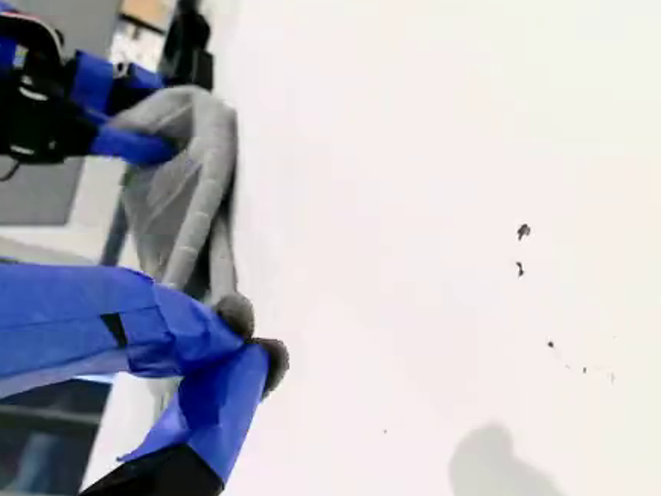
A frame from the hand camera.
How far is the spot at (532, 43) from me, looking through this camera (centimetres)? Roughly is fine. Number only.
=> 16
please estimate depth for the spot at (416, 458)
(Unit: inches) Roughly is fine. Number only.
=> 6
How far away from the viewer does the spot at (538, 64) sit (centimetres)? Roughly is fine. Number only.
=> 16
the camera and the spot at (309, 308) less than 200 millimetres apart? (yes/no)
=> No.
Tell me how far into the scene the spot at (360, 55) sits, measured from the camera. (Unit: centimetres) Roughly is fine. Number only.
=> 26
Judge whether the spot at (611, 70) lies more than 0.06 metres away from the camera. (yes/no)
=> Yes.
